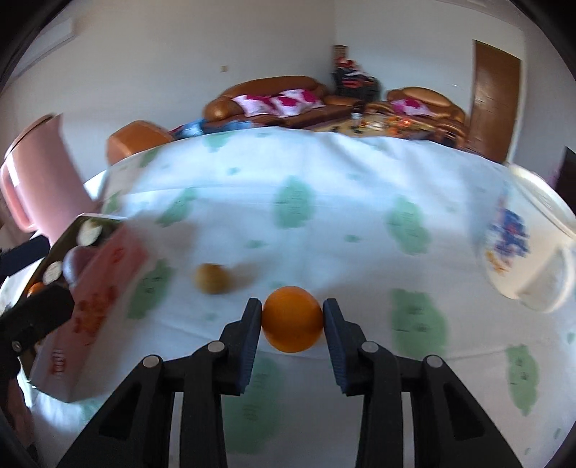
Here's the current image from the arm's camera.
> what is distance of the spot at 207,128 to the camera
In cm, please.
118 cm or so.
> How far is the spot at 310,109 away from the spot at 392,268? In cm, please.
About 278 cm.
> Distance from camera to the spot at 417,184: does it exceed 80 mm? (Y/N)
Y
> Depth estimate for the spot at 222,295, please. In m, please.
0.16 m, roughly.
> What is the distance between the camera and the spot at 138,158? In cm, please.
About 29 cm from the camera.
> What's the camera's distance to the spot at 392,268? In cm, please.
Its depth is about 17 cm.
